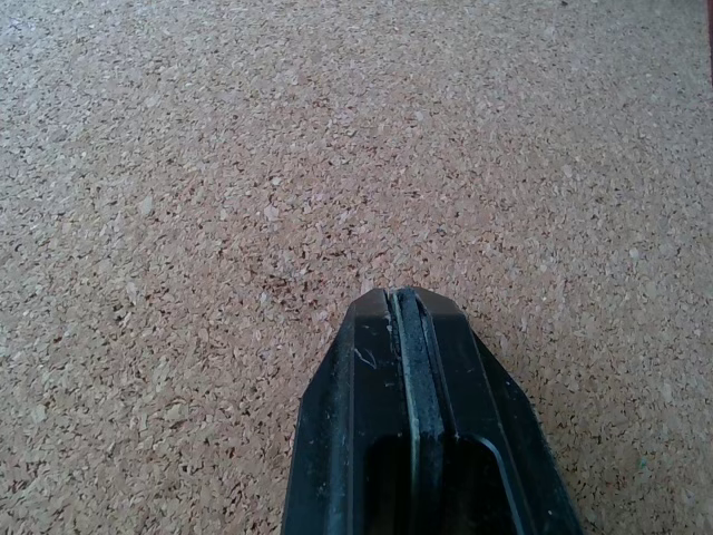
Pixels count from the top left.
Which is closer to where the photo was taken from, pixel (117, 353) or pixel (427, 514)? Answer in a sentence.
It looks like pixel (427, 514) is nearer.
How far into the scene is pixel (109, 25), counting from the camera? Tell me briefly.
15 centimetres or so.
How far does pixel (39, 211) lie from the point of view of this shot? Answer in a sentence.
Pixel (39, 211) sits about 11 centimetres away.
